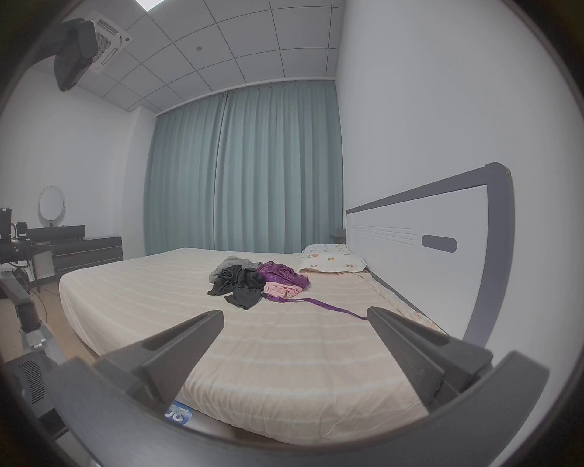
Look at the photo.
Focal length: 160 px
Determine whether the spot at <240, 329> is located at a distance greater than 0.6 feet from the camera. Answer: yes
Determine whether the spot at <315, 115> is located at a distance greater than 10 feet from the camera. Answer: no
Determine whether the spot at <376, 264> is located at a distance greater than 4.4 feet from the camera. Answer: no
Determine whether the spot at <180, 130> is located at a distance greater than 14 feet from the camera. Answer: no
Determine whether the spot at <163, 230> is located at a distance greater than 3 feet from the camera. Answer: yes
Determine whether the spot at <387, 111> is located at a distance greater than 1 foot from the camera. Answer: yes
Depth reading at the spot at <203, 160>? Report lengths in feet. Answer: 6.6 feet
